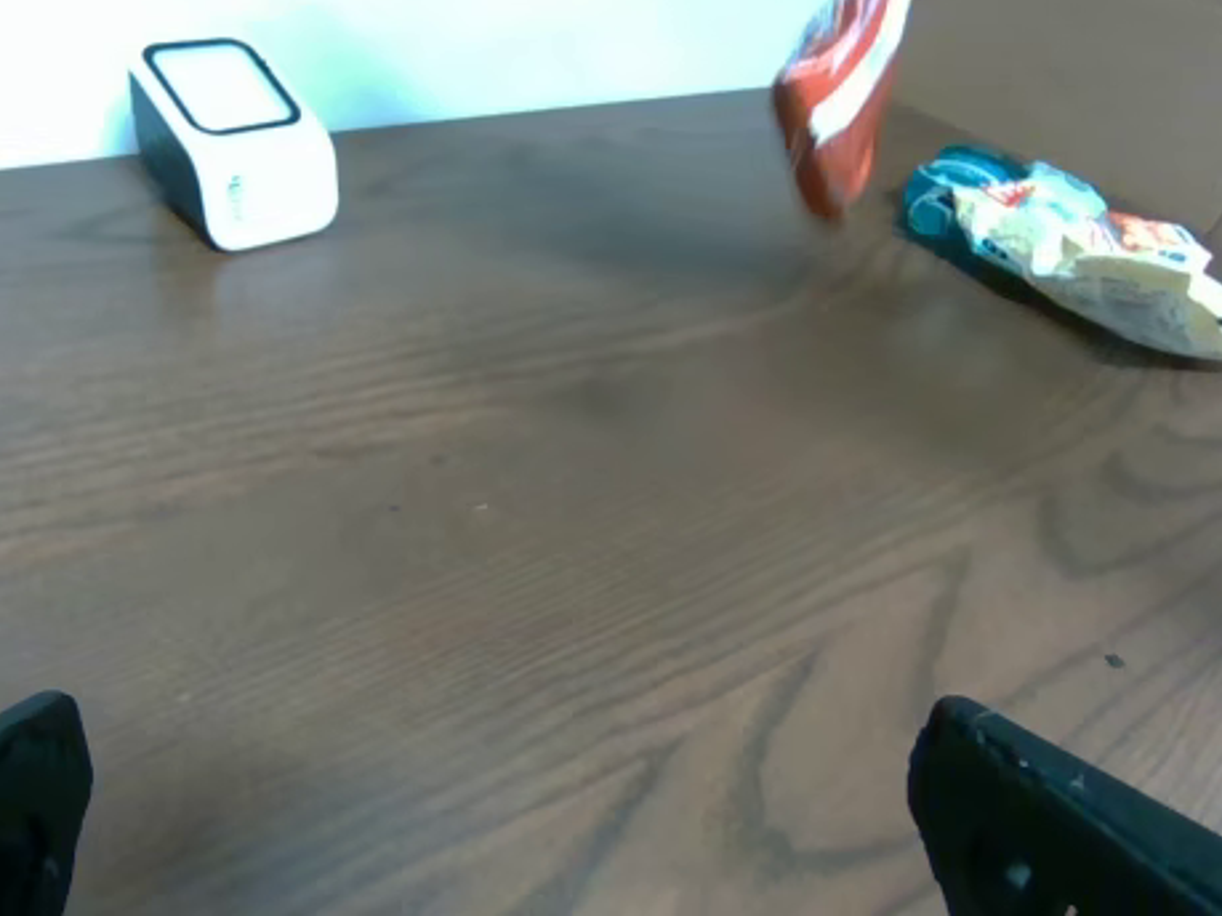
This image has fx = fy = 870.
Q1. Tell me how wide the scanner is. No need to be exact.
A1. 5 in

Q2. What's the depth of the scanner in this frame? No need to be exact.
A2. Close to 19 in.

